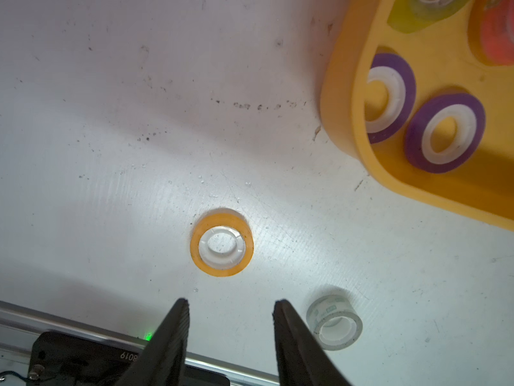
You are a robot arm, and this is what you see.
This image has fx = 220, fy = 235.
The true width of the slim purple roll at pixel (432,107) is 5cm.
